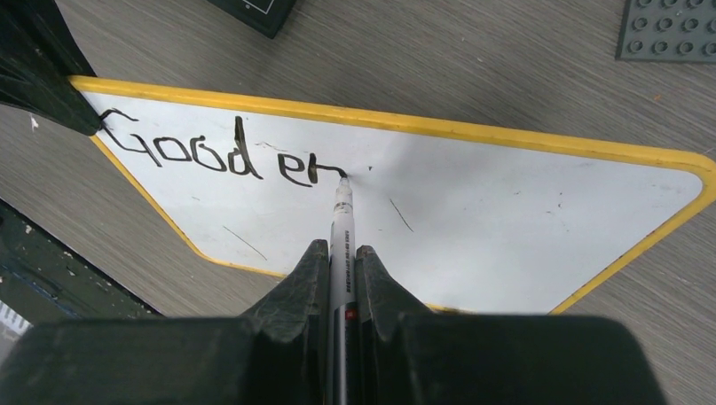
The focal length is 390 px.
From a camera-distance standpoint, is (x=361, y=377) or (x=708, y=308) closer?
(x=361, y=377)

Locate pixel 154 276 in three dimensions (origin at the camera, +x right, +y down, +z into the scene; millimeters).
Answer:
(-213, 78, 397)

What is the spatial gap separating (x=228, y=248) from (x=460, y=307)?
194 millimetres

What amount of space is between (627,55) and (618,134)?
0.06 m

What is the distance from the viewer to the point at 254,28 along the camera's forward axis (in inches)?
12.80

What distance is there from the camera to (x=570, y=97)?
306 millimetres

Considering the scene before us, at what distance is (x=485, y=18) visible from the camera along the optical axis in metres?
0.31

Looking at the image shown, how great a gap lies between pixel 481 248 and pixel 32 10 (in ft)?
0.79

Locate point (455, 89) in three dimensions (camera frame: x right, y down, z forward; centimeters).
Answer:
(8.1, -9.4, 32.2)

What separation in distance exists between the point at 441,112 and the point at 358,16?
0.11 m

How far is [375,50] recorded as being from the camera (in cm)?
32.9

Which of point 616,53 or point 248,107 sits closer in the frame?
point 248,107

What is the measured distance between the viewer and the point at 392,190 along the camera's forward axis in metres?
0.20

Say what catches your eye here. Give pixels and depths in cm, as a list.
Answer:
- white marker (340, 245): 13.6 cm
- grey studded plate (677, 24): 28.1 cm

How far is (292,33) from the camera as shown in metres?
0.34

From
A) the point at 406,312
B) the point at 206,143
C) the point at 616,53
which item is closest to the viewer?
the point at 406,312

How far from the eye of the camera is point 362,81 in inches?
13.17

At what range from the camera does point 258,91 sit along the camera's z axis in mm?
352
